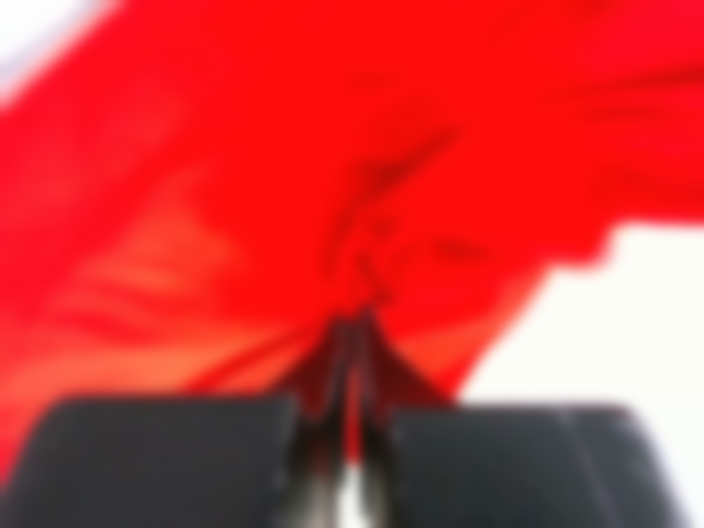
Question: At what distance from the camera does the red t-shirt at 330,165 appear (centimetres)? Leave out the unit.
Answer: 16.0

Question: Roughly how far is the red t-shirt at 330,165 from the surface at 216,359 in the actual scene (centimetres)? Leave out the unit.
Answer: 9.1

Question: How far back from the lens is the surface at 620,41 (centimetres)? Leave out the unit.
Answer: 14.8

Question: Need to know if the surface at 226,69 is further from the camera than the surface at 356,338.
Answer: yes

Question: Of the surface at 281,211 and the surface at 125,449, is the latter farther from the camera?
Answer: no

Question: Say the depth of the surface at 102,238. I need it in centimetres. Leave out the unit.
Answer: 16.0

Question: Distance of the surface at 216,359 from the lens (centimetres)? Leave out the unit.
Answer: 17.6

